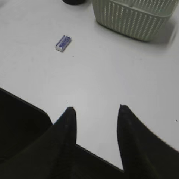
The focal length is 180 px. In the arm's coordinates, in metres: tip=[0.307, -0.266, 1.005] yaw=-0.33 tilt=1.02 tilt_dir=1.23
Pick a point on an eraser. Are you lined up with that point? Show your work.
Eraser: pixel (63, 42)
Spot straight below the gripper: (95, 173)
Error right in the picture ≈ -0.076 m
Error up in the picture ≈ 0.289 m
Picture right, in the arm's axes = (cos(yaw), sin(yaw)) = (cos(-0.33), sin(-0.33)) = (0.946, -0.324)
Picture up, in the arm's axes = (-sin(yaw), cos(yaw)) = (0.324, 0.946)
Move = error right × picture right + error up × picture up = -0.076 × (0.946, -0.324) + 0.289 × (0.324, 0.946) = (0.022, 0.298) m
Goal = tip + move = (0.307, -0.266) + (0.022, 0.298) = (0.329, 0.032) m
Distance to move = √(0.022² + 0.298²) = 0.299 m
Lined up (within 0.02 m)? 0.299 ≥ 0.02, so no
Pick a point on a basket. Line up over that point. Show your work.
Basket: pixel (133, 16)
Spot straight below the gripper: (95, 173)
Error right in the picture ≈ 0.088 m
Error up in the picture ≈ 0.310 m
Picture right, in the arm's axes = (cos(yaw), sin(yaw)) = (cos(-0.33), sin(-0.33)) = (0.946, -0.324)
Picture up, in the arm's axes = (-sin(yaw), cos(yaw)) = (0.324, 0.946)
Move = error right × picture right + error up × picture up = 0.088 × (0.946, -0.324) + 0.310 × (0.324, 0.946) = (0.184, 0.265) m
Goal = tip + move = (0.307, -0.266) + (0.184, 0.265) = (0.491, -0.001) m
Distance to move = √(0.184² + 0.265²) = 0.323 m
Lined up already (within 0.02 m)? 0.323 ≥ 0.02, so no
